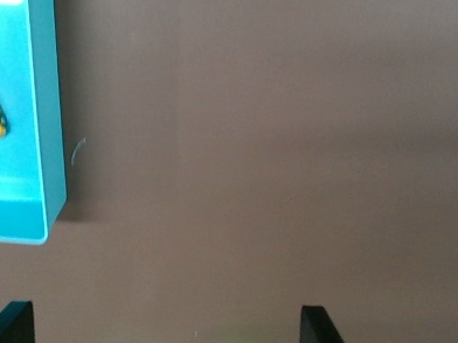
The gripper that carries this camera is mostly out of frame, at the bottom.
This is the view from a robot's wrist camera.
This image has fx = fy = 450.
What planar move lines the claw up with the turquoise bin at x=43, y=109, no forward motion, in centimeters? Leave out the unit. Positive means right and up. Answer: -17.4, 9.0
